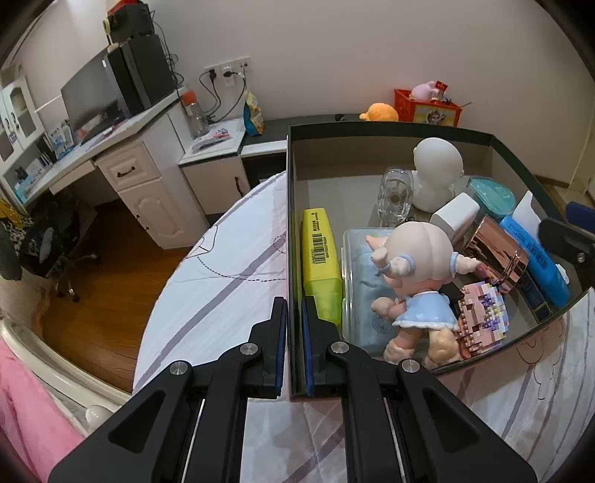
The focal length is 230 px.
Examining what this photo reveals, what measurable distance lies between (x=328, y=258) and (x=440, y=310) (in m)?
0.089

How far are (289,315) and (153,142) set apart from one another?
3.070 feet

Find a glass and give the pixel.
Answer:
(396,197)

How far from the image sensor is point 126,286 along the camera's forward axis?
1074mm

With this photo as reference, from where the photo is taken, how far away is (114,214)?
1541 mm

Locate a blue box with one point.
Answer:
[535, 260]

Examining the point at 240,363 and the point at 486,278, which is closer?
the point at 240,363

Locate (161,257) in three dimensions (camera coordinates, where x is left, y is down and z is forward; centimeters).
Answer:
(75.0, 7.3, 116.7)

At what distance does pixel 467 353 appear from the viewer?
102 mm

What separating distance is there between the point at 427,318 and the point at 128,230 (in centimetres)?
181.0

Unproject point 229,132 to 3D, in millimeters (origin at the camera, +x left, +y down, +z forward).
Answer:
(302, -544, 986)

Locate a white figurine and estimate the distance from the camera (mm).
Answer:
(437, 170), 156 mm

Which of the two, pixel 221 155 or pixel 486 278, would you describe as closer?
pixel 486 278

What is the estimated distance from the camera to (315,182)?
0.769 feet

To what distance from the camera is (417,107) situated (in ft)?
2.726

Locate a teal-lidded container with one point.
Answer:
[491, 195]

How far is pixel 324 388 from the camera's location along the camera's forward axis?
0.210 feet

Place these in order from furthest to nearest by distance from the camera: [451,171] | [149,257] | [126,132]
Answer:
1. [149,257]
2. [126,132]
3. [451,171]

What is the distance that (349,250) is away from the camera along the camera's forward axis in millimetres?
153

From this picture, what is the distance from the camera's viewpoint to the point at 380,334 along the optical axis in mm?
116

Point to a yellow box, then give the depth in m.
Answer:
(321,260), 0.159 m

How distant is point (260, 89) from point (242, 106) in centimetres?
13.7

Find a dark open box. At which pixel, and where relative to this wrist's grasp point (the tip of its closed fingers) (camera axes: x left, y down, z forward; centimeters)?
(390, 129), offset (-10.7, -16.0, 8.0)
